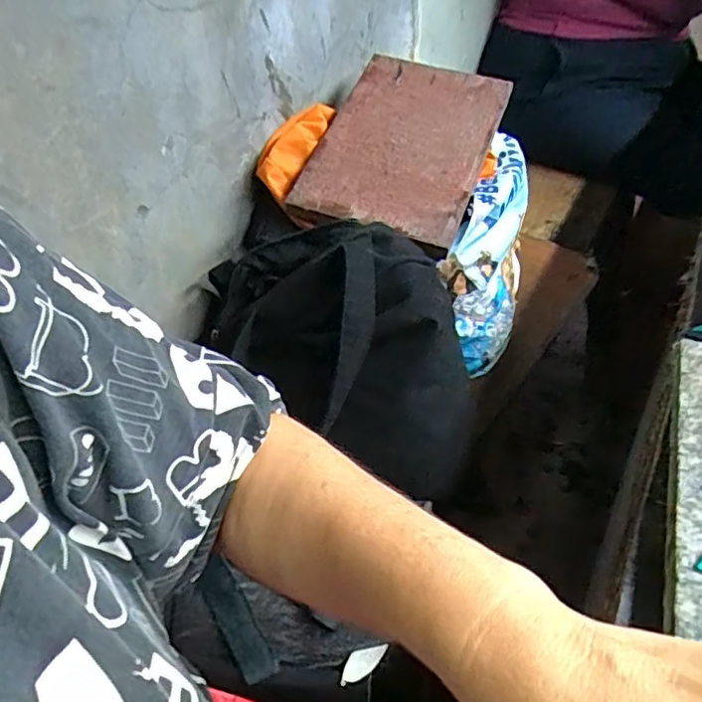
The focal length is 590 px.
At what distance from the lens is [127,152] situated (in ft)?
1.789

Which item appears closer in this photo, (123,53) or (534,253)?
(123,53)

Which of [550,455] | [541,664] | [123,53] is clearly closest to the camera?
[541,664]

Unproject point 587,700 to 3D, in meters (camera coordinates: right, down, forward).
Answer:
(0.069, 0.102, 0.174)

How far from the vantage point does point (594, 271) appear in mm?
837

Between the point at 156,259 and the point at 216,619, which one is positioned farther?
the point at 156,259

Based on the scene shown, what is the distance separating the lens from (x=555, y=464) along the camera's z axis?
118.6 centimetres

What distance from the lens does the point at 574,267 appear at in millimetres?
842

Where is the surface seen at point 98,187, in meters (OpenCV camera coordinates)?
(-0.224, -0.146, 0.530)

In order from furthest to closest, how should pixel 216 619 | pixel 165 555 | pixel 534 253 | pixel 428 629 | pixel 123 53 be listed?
1. pixel 534 253
2. pixel 123 53
3. pixel 216 619
4. pixel 165 555
5. pixel 428 629

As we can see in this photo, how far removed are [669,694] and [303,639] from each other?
32.6 cm

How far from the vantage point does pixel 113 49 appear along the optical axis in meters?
0.513

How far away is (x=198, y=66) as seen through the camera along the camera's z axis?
0.586 metres

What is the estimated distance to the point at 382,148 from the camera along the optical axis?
68.4 centimetres

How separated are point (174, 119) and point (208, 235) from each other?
0.133m

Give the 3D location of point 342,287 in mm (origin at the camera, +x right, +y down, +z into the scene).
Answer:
(-8, -57, 535)

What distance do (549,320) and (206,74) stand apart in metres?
0.585

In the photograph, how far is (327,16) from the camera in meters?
0.754

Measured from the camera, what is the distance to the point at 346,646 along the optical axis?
0.441 metres

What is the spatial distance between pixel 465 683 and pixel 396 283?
0.369 meters

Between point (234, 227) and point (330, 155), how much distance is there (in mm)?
140

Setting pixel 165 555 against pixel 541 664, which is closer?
pixel 541 664

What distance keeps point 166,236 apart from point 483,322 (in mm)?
355
